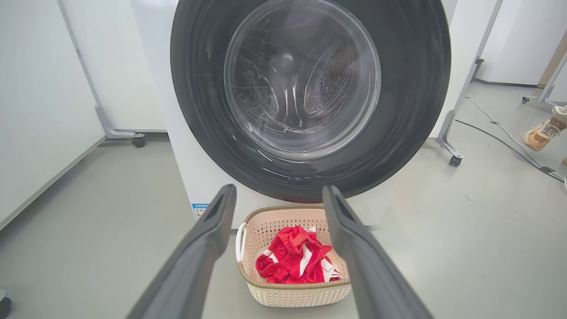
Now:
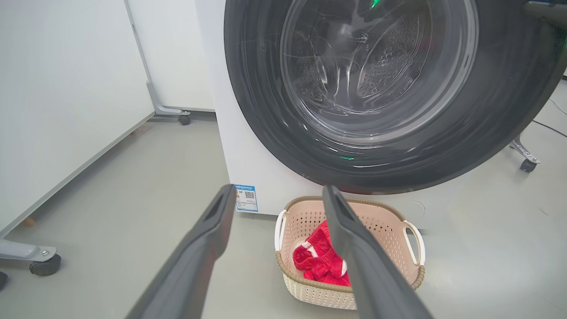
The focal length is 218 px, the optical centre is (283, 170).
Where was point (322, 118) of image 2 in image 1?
[268, 136]
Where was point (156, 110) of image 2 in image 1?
[107, 135]
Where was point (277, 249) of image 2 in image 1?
[239, 260]
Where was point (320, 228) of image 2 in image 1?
[277, 236]
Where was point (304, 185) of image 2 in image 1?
[261, 198]
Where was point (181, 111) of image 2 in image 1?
[135, 134]
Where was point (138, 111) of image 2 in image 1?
[87, 137]
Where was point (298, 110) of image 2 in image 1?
[247, 131]
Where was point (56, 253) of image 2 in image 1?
[5, 296]
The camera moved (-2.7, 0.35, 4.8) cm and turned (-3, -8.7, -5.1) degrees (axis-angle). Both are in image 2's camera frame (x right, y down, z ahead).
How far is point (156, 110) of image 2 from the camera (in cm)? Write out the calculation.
In image 1: (107, 135)
Lens distortion: small
Corrected for the turn = (107, 135) rotated by (3, 8.7, 5.1) degrees = (158, 114)
Parallax in y = 114 - 110 = 4 px, too small to triangulate
Estimated depth ≈ 116.6 cm
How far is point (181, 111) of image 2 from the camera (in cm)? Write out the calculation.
In image 1: (135, 134)
Lens distortion: small
Corrected for the turn = (135, 134) rotated by (3, 8.7, 5.1) degrees = (182, 115)
Parallax in y = 115 - 111 = 4 px, too small to triangulate
Estimated depth ≈ 120.0 cm
